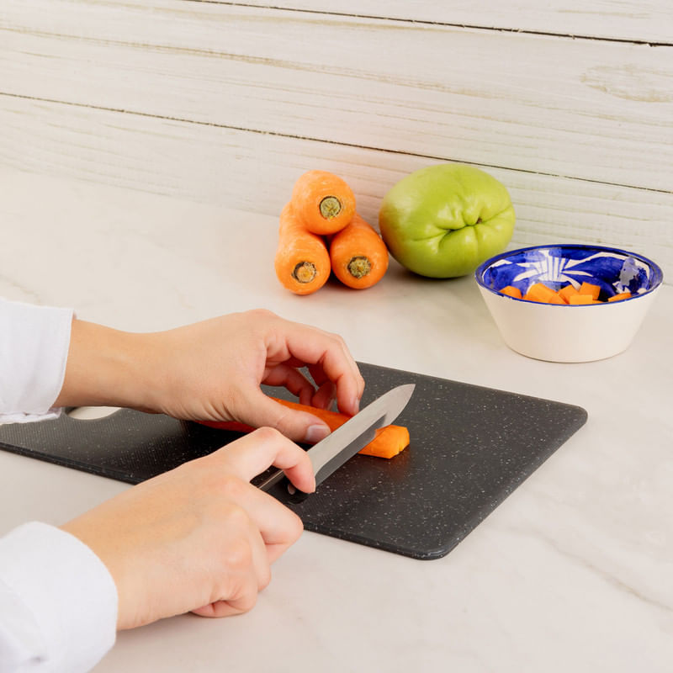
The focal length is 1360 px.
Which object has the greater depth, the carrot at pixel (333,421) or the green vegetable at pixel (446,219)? the green vegetable
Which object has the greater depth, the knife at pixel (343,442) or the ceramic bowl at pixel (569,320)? the ceramic bowl
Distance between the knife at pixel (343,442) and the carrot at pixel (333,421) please 5.2 centimetres
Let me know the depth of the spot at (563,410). 81.5 centimetres
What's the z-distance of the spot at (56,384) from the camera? 78.0 centimetres
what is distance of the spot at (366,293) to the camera 101.4 centimetres
